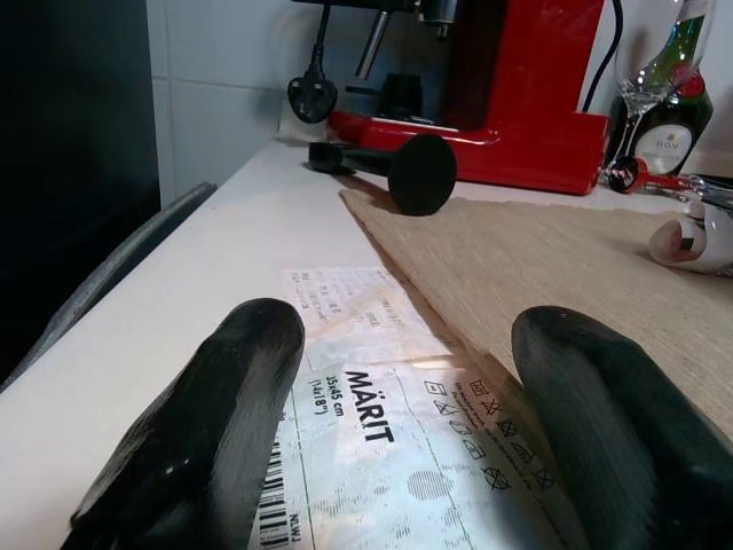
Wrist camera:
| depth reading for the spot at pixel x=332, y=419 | 105 mm |
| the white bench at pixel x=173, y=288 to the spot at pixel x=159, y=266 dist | 21 mm |
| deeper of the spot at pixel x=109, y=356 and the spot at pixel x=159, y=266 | the spot at pixel x=159, y=266 |
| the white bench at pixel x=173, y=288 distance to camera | 161 mm |
